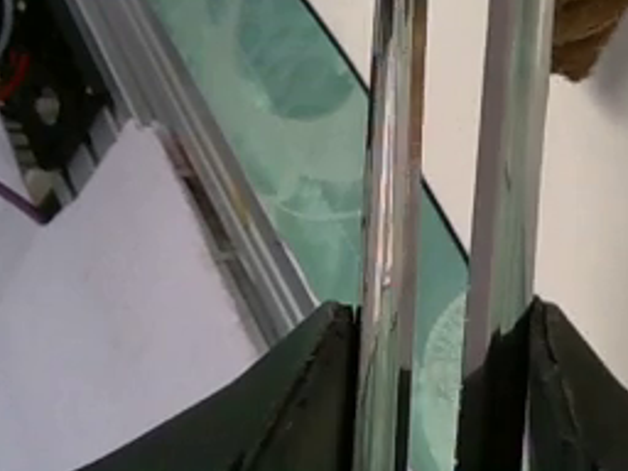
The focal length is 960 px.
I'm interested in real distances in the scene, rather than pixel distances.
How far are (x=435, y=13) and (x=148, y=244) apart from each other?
220mm

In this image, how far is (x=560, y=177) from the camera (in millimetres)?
304

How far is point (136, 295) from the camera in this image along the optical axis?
51.2 centimetres

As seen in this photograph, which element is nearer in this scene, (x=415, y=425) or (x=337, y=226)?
(x=415, y=425)

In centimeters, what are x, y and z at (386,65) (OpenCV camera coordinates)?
(1.1, -2.6, 14.4)

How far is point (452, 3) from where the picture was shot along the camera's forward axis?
1.094 feet

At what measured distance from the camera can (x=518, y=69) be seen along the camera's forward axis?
0.431ft

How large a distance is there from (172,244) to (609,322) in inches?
9.91

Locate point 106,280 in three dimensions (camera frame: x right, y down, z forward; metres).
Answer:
(-0.107, 0.024, 0.532)

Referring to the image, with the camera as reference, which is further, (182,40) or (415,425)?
(182,40)

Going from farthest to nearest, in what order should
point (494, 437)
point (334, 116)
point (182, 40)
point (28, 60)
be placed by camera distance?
point (28, 60), point (182, 40), point (334, 116), point (494, 437)

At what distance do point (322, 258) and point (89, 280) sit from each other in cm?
18.8

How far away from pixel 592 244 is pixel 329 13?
0.137 metres

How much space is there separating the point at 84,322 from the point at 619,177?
0.347 metres

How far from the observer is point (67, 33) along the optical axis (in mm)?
545

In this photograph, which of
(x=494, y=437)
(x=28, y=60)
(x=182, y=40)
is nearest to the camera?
(x=494, y=437)

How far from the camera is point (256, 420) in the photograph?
0.098 metres

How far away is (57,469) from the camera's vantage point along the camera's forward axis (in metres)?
0.581

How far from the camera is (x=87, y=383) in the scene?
0.551 metres

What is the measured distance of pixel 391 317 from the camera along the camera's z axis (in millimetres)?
139

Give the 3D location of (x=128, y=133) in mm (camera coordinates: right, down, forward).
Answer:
(-92, -52, 510)
